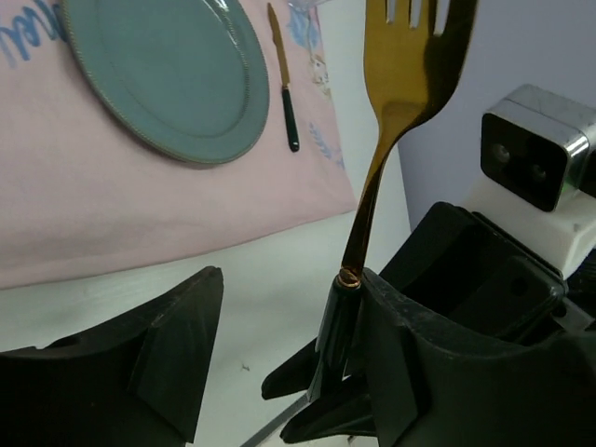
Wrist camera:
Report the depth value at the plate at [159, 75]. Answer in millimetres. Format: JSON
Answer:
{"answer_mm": 323}
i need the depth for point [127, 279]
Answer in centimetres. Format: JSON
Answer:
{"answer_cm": 29.0}
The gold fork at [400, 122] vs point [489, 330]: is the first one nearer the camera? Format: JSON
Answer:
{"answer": true}
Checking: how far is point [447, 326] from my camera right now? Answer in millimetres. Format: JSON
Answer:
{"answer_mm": 82}
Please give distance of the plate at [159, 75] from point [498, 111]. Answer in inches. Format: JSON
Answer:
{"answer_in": 11.2}
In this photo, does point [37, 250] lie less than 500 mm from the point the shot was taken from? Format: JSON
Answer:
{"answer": true}
